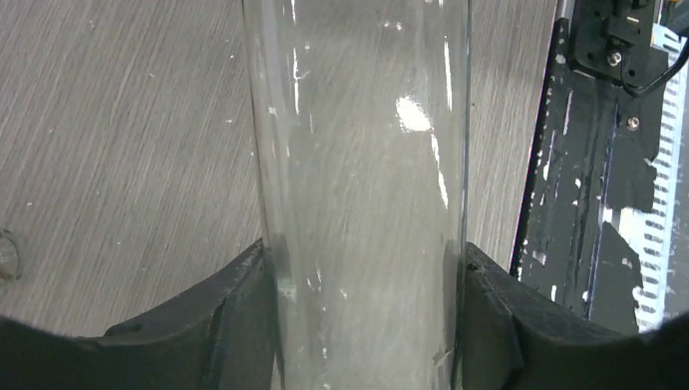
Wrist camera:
Operator: In this photo, does the spot at pixel (8, 279) lie less than 12 cm from the point the shot was taken from?
Robot: No.
Operator: Depth to the spot at pixel (488, 252), please. (in cm) Digits only.
Robot: 30.0
Operator: Give me the range from the camera to the spot at pixel (402, 300). (in cm) Digits only.
Robot: 12.2
Operator: Quick one: depth of the spot at pixel (207, 68)? (in cm) Digits only.
Robot: 28.8
Operator: Now find how far the spot at pixel (488, 252) is from the spot at pixel (402, 300). (in cm) Digits only.
Robot: 19.8
Operator: Estimate the distance from the camera to the spot at pixel (648, 259). (in cm) Digits only.
Robot: 31.9
Operator: Is the spot at pixel (44, 145) more distant from the camera than 21 cm?
Robot: Yes.
Operator: Could you tell me how far apart the spot at pixel (8, 279) and the spot at pixel (207, 68) really are? (in cm) Digits only.
Robot: 16.1
